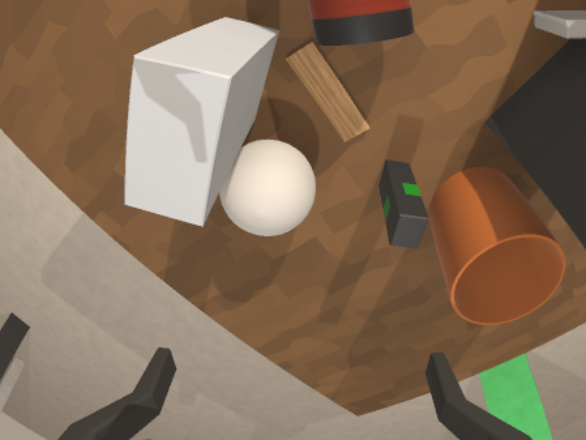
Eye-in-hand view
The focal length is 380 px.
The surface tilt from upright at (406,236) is 90 degrees.
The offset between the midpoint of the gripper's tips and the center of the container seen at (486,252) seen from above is 149 mm.
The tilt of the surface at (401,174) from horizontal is 90 degrees.
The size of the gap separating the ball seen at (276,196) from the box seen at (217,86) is 7 mm.
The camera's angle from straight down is 36 degrees.
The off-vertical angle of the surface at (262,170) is 40 degrees.
